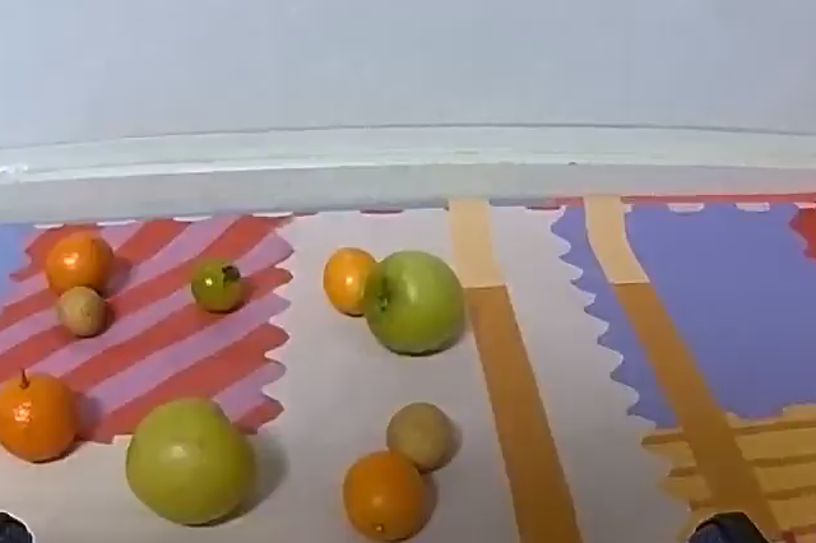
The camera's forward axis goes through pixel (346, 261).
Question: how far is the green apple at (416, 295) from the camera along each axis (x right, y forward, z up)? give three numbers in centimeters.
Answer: (2.6, 36.3, -0.6)

